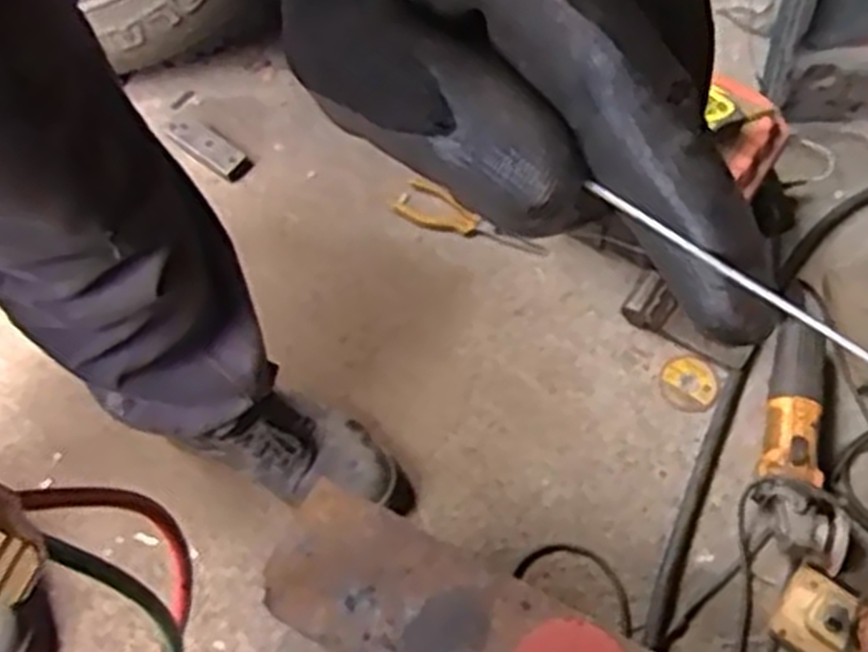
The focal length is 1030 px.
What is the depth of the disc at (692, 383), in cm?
121.4
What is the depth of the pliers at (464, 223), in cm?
130.0
